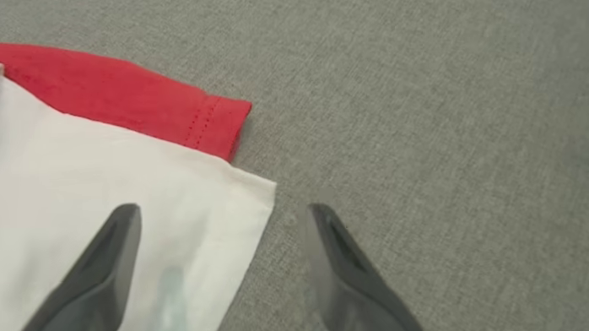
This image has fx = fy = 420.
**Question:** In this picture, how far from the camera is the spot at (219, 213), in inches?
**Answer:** 5.9 in

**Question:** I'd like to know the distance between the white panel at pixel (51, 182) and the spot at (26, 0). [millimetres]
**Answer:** 169 mm

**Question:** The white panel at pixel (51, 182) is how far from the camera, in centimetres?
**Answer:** 13.0 cm

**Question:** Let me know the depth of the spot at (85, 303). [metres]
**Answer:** 0.068 m

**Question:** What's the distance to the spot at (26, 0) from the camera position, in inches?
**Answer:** 9.1 in

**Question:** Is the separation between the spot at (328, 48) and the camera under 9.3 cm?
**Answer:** Nope

